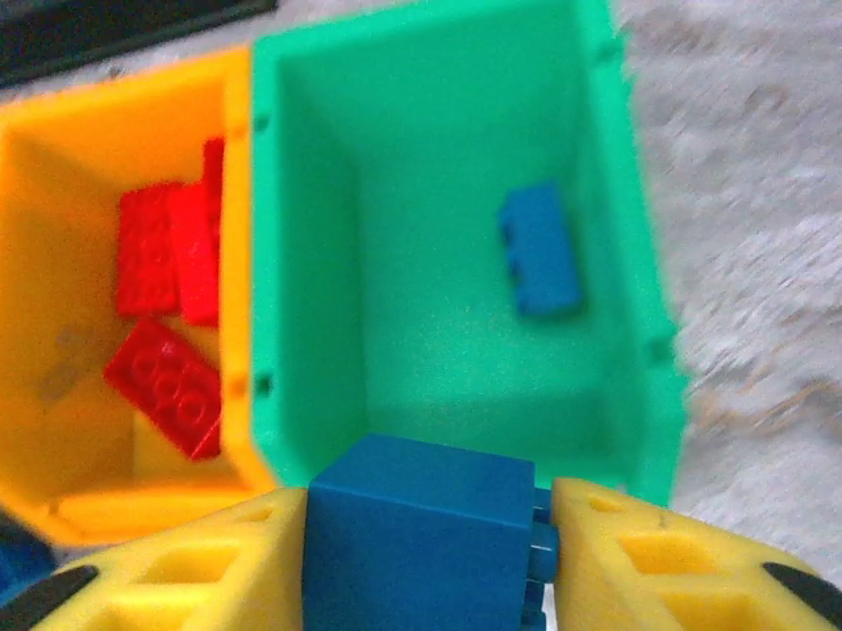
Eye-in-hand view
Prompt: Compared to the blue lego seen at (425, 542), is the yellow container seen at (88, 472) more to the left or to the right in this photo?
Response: left

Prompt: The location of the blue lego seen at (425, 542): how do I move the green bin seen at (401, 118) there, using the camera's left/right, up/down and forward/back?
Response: right 0.009m, down 0.120m, back 0.141m

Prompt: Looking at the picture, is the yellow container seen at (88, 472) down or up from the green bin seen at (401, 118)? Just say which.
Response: down

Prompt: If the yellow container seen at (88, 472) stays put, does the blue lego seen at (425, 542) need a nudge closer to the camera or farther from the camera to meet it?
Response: farther

